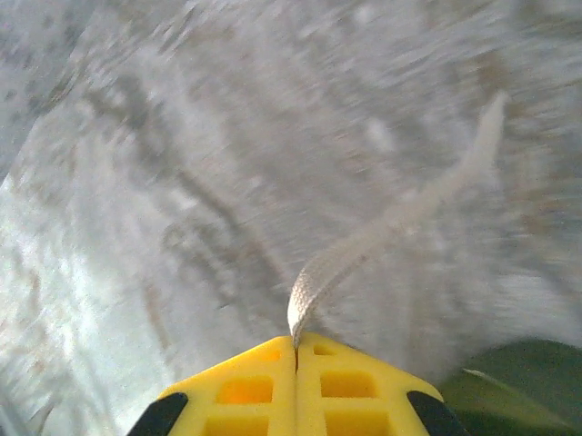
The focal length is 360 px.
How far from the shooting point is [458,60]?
0.867 feet

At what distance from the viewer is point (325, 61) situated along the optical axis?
311mm

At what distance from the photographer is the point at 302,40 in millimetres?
325

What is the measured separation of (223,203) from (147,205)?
9.5 cm

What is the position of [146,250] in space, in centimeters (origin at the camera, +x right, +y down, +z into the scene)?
(-14.8, 3.2, 36.1)

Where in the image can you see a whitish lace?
[382,236]

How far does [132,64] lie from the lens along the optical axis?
0.418 metres

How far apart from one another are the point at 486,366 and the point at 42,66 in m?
0.625

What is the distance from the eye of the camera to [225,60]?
0.359m

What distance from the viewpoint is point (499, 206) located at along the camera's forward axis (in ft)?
0.780

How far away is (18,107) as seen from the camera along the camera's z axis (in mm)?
502

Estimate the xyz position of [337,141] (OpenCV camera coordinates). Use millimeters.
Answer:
(38, -64, 294)

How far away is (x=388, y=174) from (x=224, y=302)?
6.96 inches

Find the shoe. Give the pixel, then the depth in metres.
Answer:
(518, 386), 0.188 metres

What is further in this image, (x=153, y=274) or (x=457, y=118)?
(x=153, y=274)

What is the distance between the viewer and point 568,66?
23.4 centimetres

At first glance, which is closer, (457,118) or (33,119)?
(457,118)

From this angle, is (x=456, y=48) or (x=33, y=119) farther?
(x=33, y=119)

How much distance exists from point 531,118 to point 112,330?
16.22 inches
